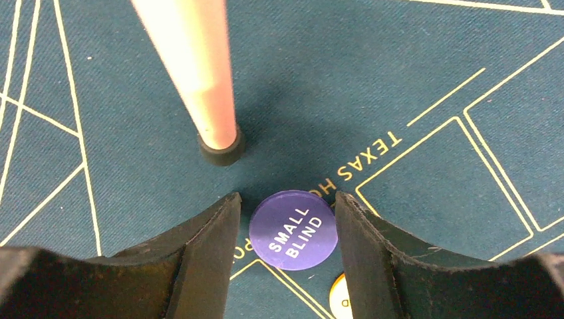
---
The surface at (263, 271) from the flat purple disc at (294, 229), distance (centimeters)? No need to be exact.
I'd say 4 cm.

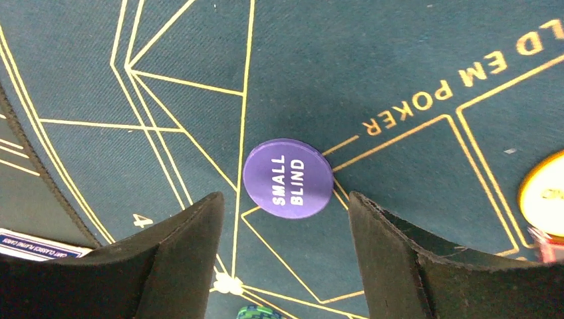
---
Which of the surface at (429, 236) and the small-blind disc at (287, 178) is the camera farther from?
The small-blind disc at (287, 178) is the farther one.

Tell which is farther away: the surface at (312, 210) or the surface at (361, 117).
The surface at (312, 210) is further away.

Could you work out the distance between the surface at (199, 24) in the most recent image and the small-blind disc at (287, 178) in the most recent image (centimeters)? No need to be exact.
~8 cm

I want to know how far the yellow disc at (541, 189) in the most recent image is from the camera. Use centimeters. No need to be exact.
13 cm, roughly.

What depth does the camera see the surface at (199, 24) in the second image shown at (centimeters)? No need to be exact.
I'd say 12 cm.

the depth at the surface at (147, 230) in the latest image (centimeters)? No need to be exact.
I'd estimate 9 cm.

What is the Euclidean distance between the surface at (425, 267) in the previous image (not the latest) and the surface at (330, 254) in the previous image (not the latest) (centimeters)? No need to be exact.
The distance is about 11 cm.

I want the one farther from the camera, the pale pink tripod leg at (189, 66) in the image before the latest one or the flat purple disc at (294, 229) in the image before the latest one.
It would be the flat purple disc.

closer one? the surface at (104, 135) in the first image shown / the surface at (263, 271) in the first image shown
Should be the surface at (104, 135) in the first image shown.

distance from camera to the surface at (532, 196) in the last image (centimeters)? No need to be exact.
Looks like 13 cm.

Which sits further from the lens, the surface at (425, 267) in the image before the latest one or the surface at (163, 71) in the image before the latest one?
Probably the surface at (163, 71) in the image before the latest one.

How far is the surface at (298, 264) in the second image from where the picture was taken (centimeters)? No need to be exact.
Around 19 cm.

